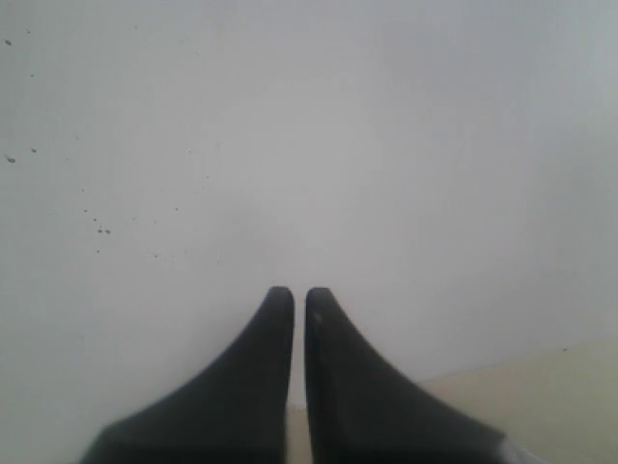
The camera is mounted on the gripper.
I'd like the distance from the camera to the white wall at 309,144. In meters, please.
~0.717 meters.
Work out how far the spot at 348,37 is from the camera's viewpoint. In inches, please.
~27.3 inches.
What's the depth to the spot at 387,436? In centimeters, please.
~6.4 centimeters.
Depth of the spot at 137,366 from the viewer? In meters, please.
~0.679 meters.
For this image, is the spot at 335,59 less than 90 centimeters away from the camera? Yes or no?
Yes.
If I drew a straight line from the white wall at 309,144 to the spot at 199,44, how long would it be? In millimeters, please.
~208 millimeters.
